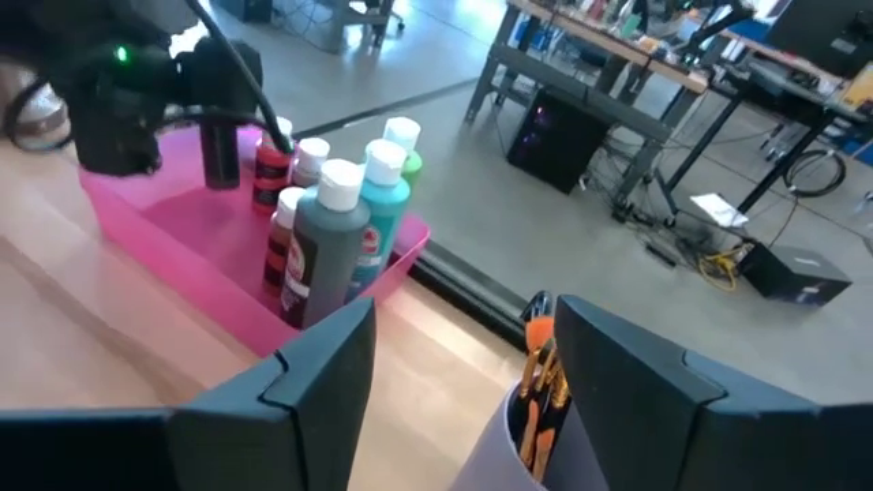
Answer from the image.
Input: How far to the side of the end effector does the blue bottle at [386, 188] lie? Answer in a sentence.
Output: To line the gripper up with the blue bottle at [386, 188], it needs to move 4.6 centimetres left.
Input: Before grasping the pink tray at [188, 229], does the gripper need to go left?
Output: Yes
Input: Estimate how far the dark bottle at [332, 218] sits to the left or right of the gripper tips. Answer in a sentence.
Output: Compared with the fingertips, the dark bottle at [332, 218] sits off to the side by 7.8 centimetres left.
Input: remaining end effector advance to the blue bottle at [386, 188]? Answer in a sentence.
Output: For the fingertips to be even with the blue bottle at [386, 188], the arm must advance 22.6 centimetres.
Input: For this image, determine the depth of the pink tray at [188, 229]. Answer in a sentence.
Output: The picture puts the pink tray at [188, 229] at a depth of 42.5 centimetres.
